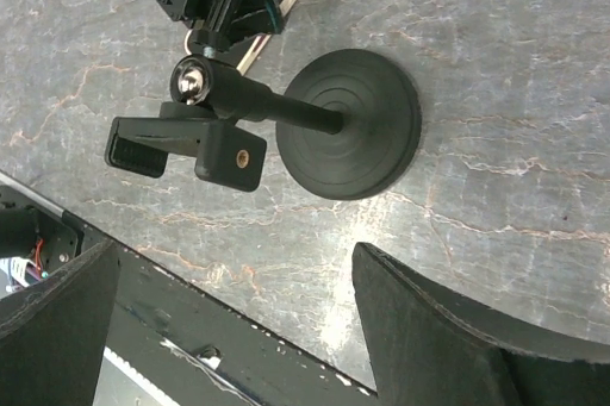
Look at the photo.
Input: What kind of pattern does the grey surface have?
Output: A marbled, stone-like pattern with brownish veins
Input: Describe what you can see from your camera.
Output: A black stand with a round base and a clamp-like holder is on a grey marbled surface, with another dark object partly visible behind it at the top. Two dark gripper fingers reach in from the bottom of the view. Along the lower left is a dark, worn edge, with some coloured wires at the far left.
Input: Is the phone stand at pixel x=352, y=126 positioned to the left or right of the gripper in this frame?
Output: right
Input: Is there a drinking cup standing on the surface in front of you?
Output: No, there is no drinking cup in view.
